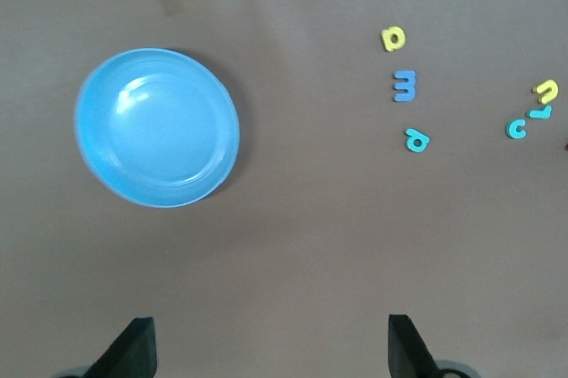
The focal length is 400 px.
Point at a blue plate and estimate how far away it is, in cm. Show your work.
Pixel: (156, 124)
Opposite edges: (97, 68), (216, 187)
Apparent size = √((216 - 97)² + (187 - 68)²) = 168 px
Actual size ≈ 19.9 cm
Distance from the camera = focal length · actual size / apparent size = 400 · 19.9 / 168 = 47.4 cm
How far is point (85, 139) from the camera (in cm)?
48.5
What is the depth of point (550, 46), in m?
0.481
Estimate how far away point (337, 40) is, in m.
0.478
